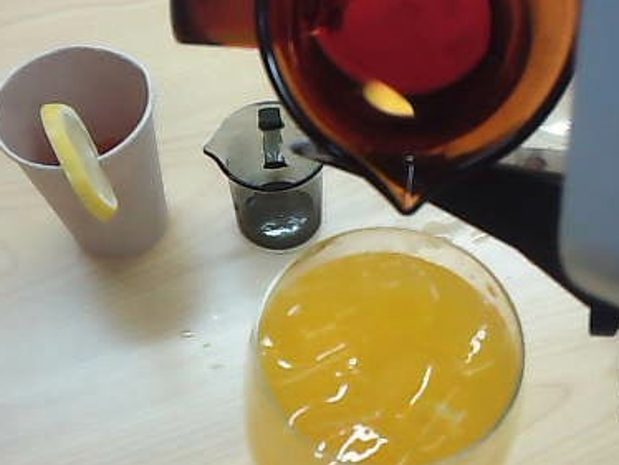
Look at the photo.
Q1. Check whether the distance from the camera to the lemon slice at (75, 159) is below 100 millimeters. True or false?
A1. False.

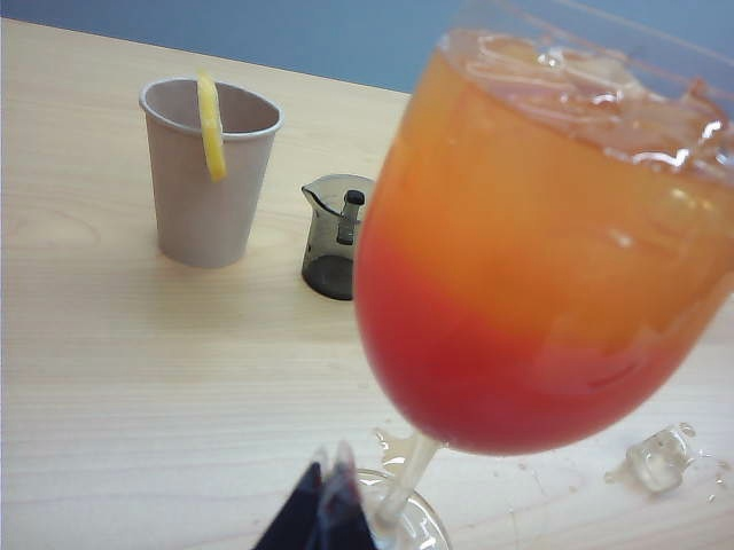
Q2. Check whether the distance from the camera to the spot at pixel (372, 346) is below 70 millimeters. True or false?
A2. False.

